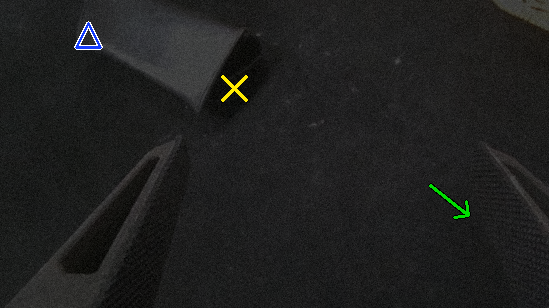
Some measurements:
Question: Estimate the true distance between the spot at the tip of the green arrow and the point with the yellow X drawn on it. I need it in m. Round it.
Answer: around 0.19 meters

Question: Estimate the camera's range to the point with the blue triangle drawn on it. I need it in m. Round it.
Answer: around 0.35 meters

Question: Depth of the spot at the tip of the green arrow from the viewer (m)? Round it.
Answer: around 0.22 meters

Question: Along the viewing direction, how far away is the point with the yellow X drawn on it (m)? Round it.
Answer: around 0.31 meters

